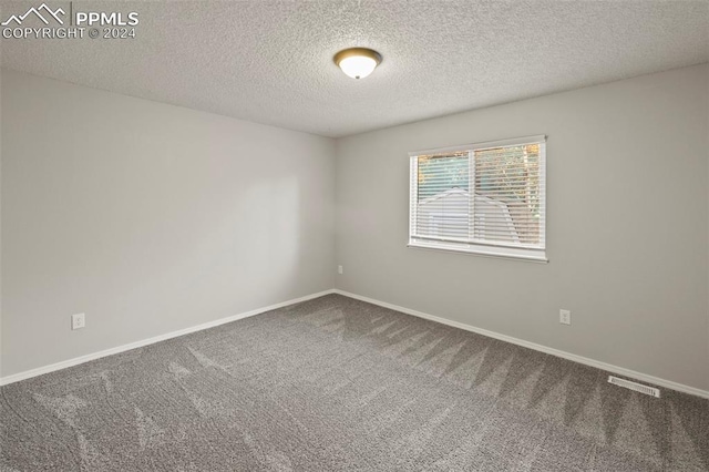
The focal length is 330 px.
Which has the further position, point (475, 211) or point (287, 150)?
point (287, 150)

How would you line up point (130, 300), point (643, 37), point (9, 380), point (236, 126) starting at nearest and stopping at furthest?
point (643, 37) < point (9, 380) < point (130, 300) < point (236, 126)

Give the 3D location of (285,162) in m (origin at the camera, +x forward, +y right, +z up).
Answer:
(4.45, -0.93, 0.99)

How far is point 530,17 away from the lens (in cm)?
184

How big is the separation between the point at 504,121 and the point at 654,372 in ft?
8.17

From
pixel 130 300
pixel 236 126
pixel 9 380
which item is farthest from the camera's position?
pixel 236 126

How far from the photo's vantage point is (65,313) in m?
2.83

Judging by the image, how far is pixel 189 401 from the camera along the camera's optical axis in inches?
91.4

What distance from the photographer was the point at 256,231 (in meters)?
4.19

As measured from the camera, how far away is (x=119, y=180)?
3.07 meters

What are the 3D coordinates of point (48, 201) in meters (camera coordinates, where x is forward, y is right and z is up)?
(2.71, -2.49, 0.28)

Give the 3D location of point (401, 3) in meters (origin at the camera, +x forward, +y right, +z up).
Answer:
(1.73, 0.25, 1.21)

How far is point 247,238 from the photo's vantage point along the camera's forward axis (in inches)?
161

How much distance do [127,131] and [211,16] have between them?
1855 mm

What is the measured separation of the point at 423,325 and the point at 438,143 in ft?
6.94

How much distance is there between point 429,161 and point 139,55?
9.80ft

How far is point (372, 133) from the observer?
4559 millimetres

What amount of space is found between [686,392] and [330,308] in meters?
3.39

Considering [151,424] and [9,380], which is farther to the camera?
[9,380]

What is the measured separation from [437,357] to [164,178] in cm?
318

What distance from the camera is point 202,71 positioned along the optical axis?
256 cm

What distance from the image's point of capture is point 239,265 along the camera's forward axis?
13.3 ft

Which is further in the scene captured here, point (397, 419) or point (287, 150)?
point (287, 150)
